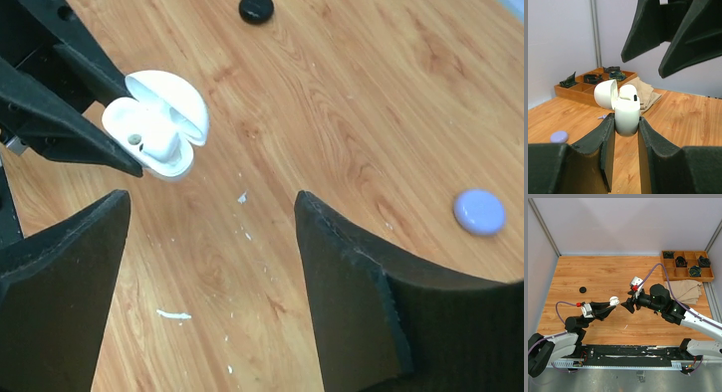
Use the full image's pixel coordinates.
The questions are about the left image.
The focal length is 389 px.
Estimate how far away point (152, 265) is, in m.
0.39
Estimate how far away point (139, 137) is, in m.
0.18
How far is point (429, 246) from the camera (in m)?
0.41
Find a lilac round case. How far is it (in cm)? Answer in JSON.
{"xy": [478, 213], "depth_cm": 40.3}
